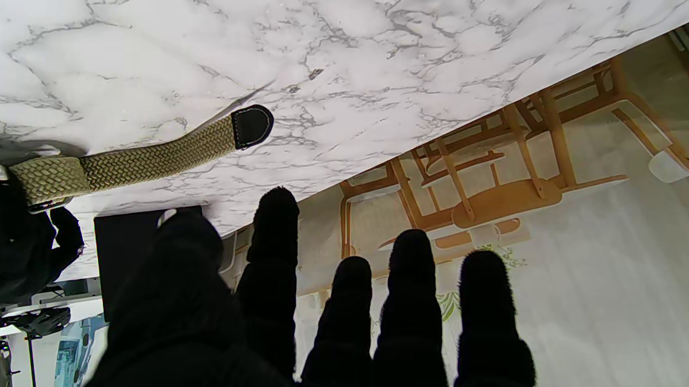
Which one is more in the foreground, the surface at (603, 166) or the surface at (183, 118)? the surface at (183, 118)
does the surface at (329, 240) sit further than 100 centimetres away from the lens no
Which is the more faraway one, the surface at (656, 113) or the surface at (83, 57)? the surface at (656, 113)
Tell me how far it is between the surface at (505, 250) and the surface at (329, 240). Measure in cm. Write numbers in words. thirty-six centimetres
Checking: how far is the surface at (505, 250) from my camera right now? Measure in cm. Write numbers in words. fifty-nine centimetres
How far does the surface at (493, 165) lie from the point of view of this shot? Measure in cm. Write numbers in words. sixty-three centimetres
